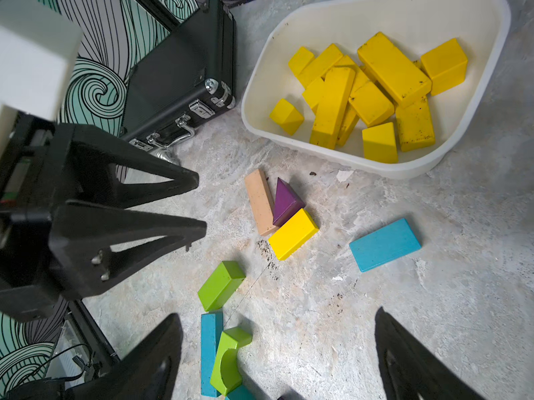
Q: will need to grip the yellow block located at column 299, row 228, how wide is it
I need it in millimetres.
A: 32 mm
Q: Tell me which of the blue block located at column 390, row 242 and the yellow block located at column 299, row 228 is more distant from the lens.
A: the yellow block
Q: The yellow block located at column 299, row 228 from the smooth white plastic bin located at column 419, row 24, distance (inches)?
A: 9.3 in
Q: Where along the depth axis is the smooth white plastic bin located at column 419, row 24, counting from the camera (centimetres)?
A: 22.9 cm
